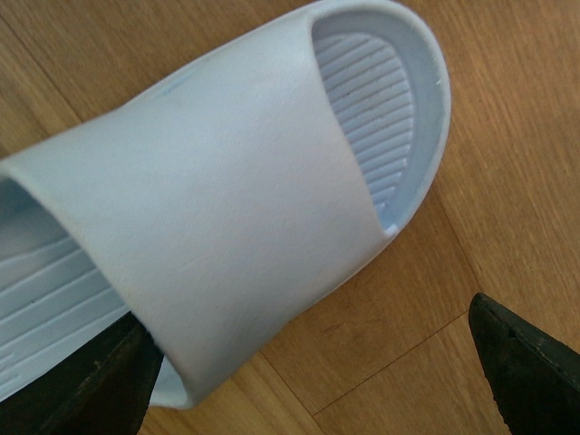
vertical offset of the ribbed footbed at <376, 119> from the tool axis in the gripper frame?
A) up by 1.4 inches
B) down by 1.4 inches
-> A
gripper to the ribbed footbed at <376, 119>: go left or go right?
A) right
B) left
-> A
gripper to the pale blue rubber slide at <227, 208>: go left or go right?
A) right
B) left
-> B
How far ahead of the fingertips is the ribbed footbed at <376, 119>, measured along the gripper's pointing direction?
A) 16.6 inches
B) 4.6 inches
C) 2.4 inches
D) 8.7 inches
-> C
